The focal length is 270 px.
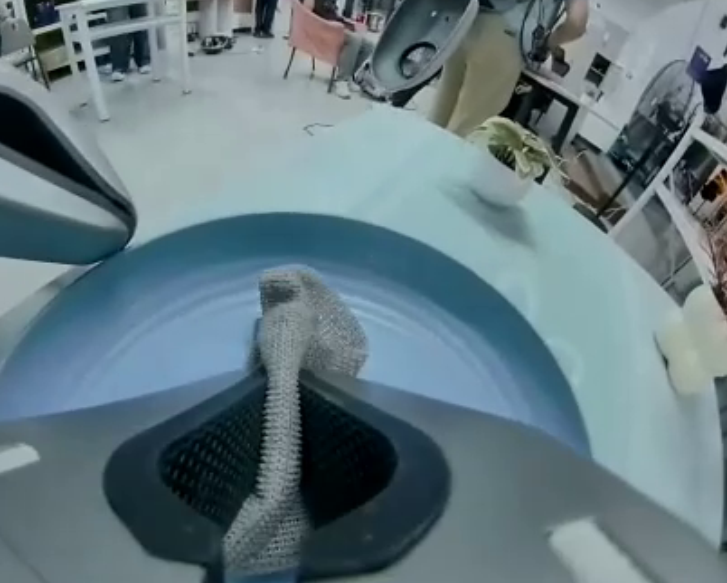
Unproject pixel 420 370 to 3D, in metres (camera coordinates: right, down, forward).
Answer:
(0.029, 0.039, 0.141)

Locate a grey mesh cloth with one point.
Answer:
(292, 344)

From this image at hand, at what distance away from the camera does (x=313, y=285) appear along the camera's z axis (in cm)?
12.1

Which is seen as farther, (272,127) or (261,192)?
(272,127)

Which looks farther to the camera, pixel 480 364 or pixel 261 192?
pixel 261 192

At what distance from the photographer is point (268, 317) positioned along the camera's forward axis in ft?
0.369

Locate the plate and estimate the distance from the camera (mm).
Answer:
(125, 324), 90 mm

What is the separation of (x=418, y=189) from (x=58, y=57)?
3.516m

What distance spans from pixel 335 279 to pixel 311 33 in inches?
109.61

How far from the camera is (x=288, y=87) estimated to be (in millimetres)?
1968

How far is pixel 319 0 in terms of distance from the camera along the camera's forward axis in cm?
161.2

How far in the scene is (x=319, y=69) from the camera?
2.487 meters

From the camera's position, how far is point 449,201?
242 millimetres

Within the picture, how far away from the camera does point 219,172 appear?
114.6 centimetres

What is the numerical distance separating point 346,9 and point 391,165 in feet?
18.975

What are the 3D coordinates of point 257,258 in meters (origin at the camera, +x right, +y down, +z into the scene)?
(-0.053, -0.016, 0.131)

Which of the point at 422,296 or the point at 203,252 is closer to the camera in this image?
the point at 203,252

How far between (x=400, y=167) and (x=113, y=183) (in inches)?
9.33

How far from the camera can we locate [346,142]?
0.248 m

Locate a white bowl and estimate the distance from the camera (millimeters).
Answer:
(503, 181), 233 millimeters
